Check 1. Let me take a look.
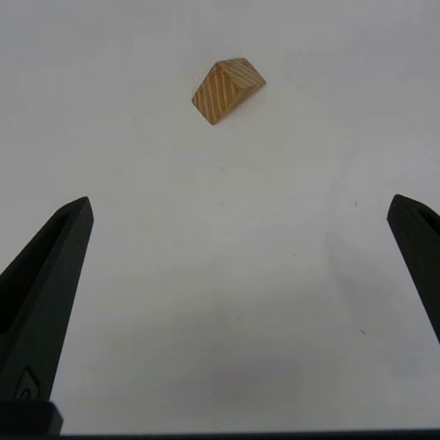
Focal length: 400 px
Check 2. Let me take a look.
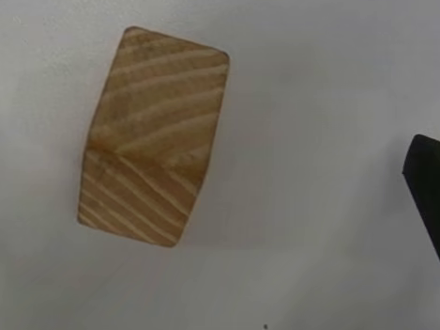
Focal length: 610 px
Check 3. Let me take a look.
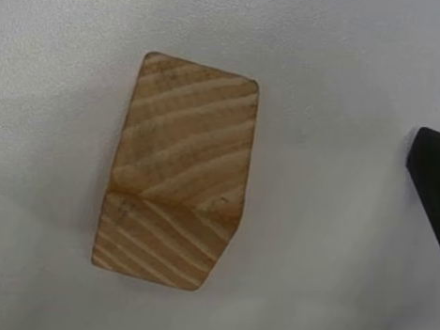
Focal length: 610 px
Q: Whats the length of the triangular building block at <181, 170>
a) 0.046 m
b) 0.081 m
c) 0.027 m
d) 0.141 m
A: a
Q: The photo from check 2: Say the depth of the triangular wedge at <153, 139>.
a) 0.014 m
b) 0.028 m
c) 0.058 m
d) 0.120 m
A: d
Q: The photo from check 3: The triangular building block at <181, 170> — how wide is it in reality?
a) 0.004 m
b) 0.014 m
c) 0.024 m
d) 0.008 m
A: c
